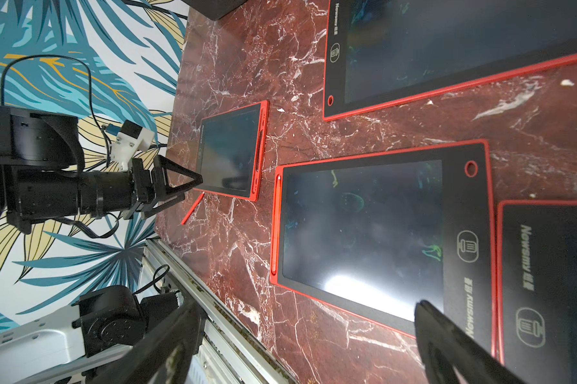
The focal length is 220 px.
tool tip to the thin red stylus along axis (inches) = 13
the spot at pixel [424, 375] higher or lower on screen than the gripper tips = lower
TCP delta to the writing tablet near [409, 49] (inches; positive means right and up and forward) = [4, 4, 7]
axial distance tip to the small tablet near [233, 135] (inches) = 12
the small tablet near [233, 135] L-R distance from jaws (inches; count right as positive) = -5
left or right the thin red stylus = left
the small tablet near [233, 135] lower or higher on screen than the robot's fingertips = higher
